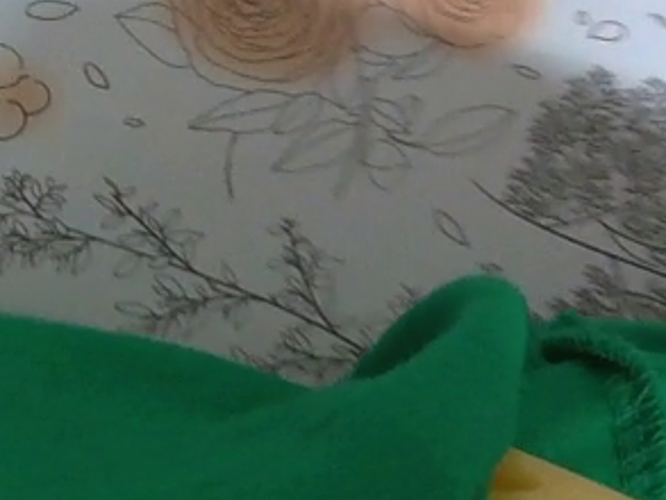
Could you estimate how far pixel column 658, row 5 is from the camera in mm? roughly 187 millimeters
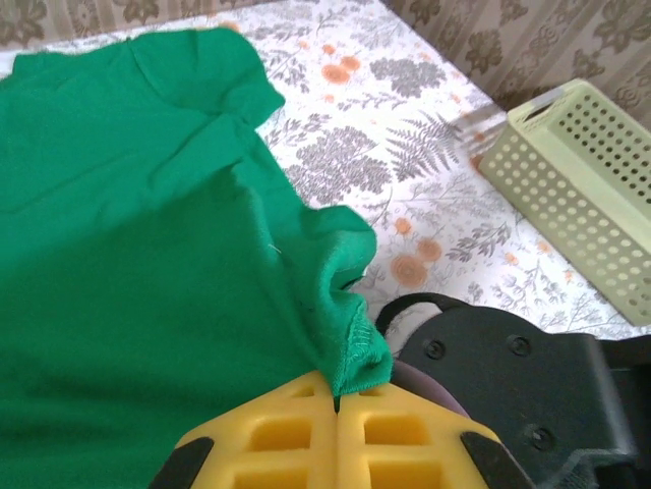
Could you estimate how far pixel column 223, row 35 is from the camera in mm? roughly 467 millimeters
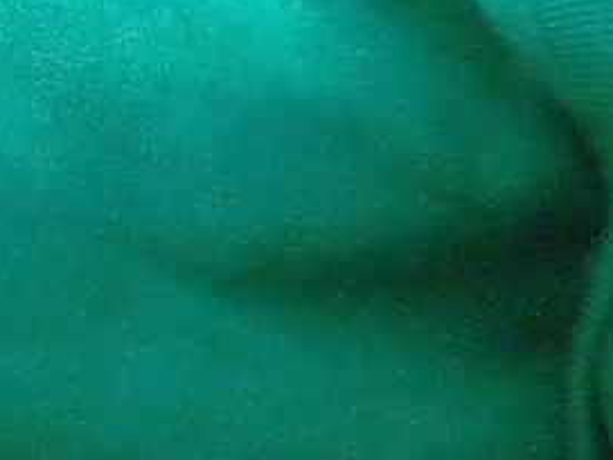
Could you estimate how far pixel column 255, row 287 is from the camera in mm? roughly 96 millimeters
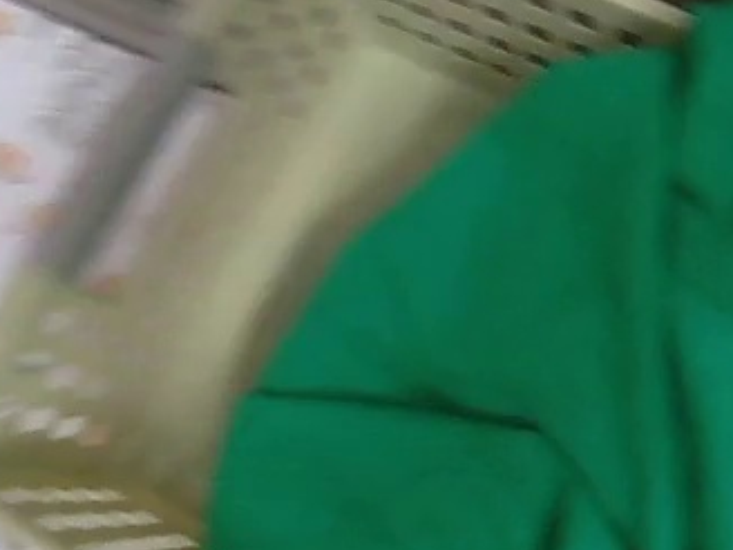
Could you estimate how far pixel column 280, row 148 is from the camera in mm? roughly 323 millimeters
